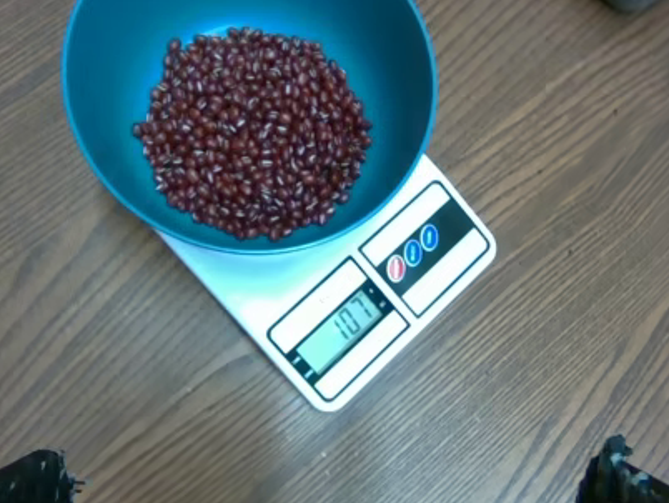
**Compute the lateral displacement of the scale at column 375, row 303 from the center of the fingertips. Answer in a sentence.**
With respect to the gripper tips, the lateral displacement of the scale at column 375, row 303 is 2.3 centimeters right.

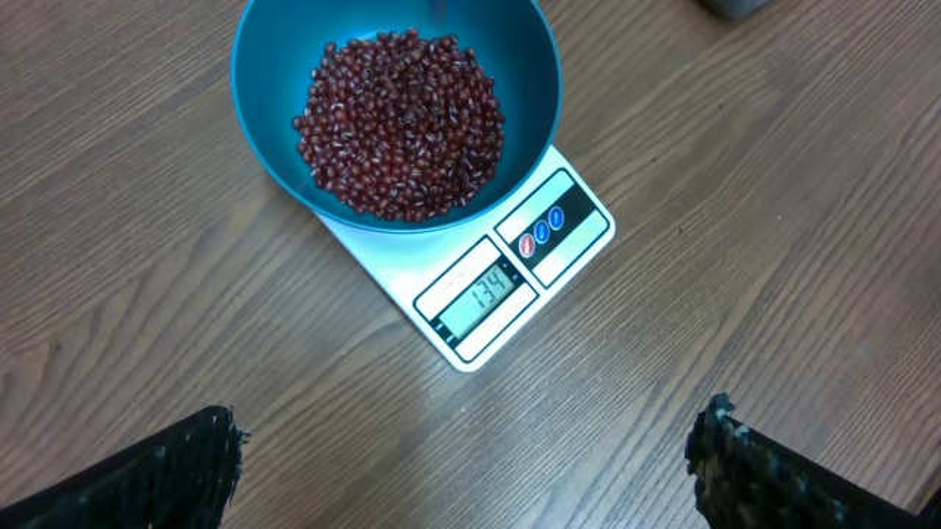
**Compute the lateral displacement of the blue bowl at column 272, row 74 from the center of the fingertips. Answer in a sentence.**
With respect to the gripper tips, the lateral displacement of the blue bowl at column 272, row 74 is 11.1 centimeters left.

